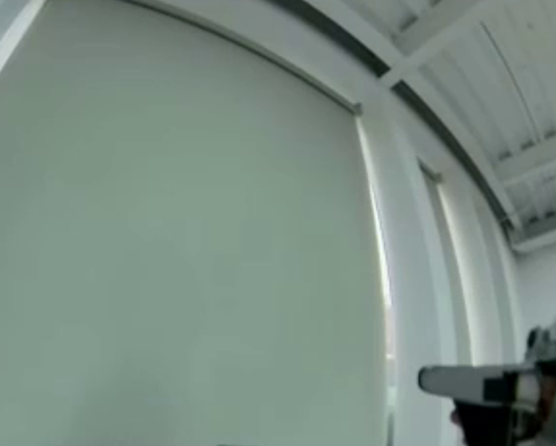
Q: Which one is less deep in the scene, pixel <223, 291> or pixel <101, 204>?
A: pixel <101, 204>
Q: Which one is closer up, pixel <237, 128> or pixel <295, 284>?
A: pixel <295, 284>
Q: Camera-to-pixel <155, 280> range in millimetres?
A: 598mm
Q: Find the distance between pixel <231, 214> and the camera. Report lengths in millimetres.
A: 850mm
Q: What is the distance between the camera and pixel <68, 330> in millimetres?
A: 420mm
